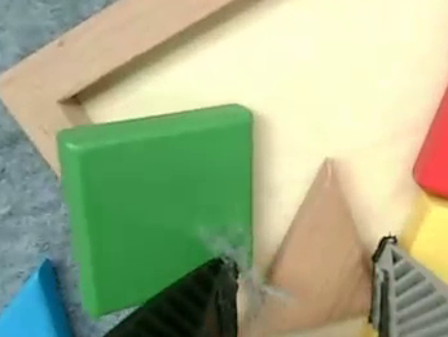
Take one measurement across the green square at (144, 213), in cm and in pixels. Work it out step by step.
Physical size ≈ 3.5 cm
Edges: (70, 224), (252, 198)
Apparent size = √((252 - 70)² + (224 - 198)²) = 184 px
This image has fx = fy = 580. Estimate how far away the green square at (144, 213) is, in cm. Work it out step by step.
Distance from the camera = focal length · physical size / apparent size = 580 · 3.5 / 184 = 11.0 cm
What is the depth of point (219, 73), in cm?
11.4
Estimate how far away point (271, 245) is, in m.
0.129
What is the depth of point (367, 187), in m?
0.123
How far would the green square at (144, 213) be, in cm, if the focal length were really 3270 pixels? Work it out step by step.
Distance from the camera = focal length · physical size / apparent size = 3270 · 3.5 / 184 = 62.2 cm
